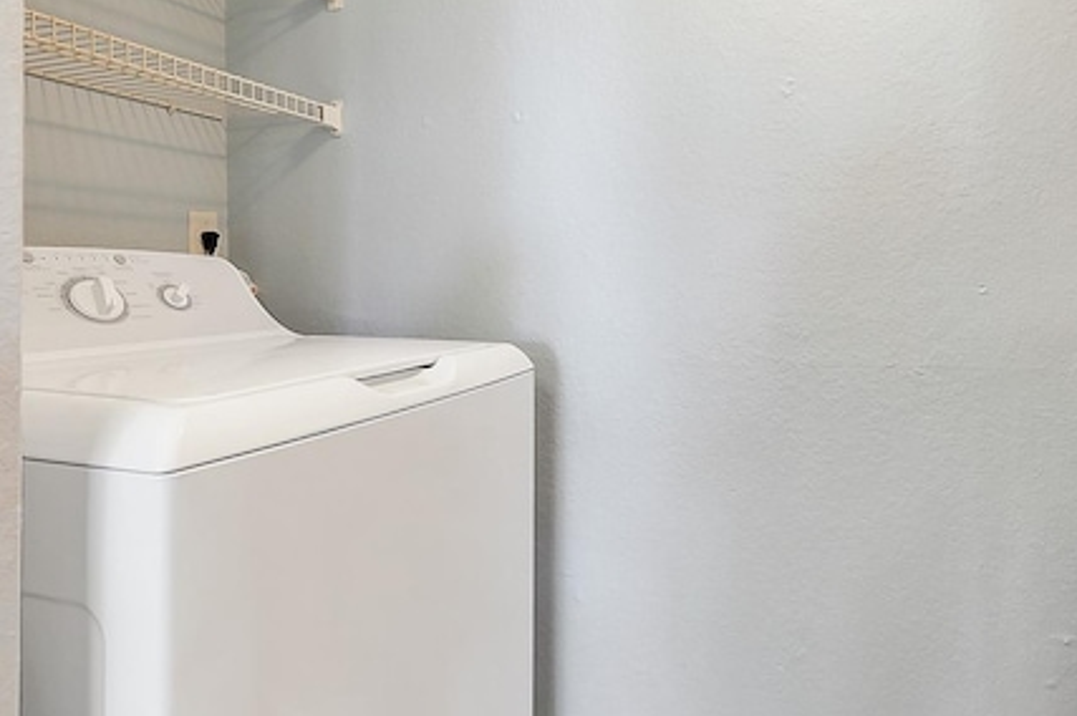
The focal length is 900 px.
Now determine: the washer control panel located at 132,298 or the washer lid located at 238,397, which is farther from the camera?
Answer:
the washer control panel
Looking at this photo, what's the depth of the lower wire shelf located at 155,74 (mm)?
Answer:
about 1534 millimeters
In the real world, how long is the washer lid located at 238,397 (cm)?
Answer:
about 60.3 centimeters
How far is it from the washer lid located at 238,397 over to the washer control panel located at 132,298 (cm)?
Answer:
about 61.8 centimeters
